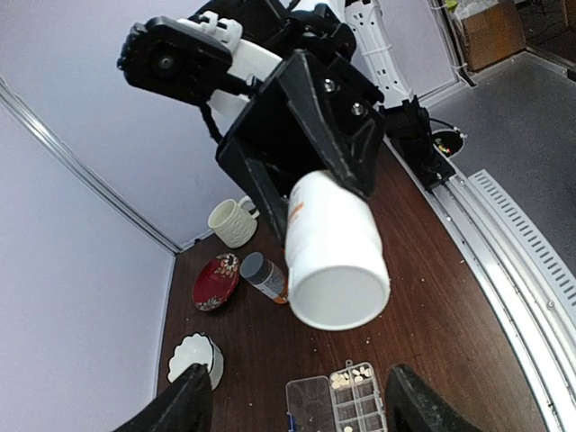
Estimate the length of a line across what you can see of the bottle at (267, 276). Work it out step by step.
True span ≈ 5.0 cm
Opposite edges: (258, 289), (276, 267)
Span in pixels = √((276 - 258)² + (289 - 267)²) = 28 px
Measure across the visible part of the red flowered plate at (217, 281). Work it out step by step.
True span ≈ 15.7 cm
Opposite edges: (200, 310), (232, 253)
Span in pixels = √((232 - 200)² + (310 - 253)²) = 65 px
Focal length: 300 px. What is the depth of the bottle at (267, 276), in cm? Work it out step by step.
Distance from the camera = focal length × true span / span in pixels = 300 × 5.0 / 28 = 53.6 cm
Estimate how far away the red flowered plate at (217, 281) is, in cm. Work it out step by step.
Distance from the camera = focal length × true span / span in pixels = 300 × 15.7 / 65 = 72.5 cm
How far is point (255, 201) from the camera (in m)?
0.143
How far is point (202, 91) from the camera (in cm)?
14.0
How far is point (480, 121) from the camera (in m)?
0.557
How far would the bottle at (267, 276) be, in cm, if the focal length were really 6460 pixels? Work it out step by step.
Distance from the camera = focal length × true span / span in pixels = 6460 × 5.0 / 28 = 1153.6 cm
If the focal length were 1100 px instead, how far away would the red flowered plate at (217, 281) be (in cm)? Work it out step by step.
Distance from the camera = focal length × true span / span in pixels = 1100 × 15.7 / 65 = 265.7 cm
